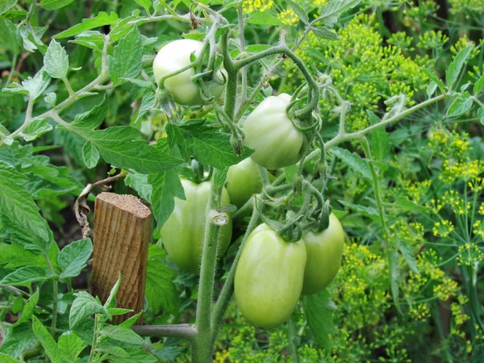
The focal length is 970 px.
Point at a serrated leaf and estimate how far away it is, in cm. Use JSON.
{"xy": [128, 149], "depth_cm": 66.1}
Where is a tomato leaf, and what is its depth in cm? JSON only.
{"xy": [205, 144], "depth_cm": 66.0}
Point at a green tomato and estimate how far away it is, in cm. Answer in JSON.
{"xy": [269, 277], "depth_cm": 73.0}
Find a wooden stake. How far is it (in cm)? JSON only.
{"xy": [120, 251], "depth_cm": 75.0}
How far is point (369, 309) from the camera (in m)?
1.034
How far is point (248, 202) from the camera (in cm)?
81.9
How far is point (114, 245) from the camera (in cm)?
75.1
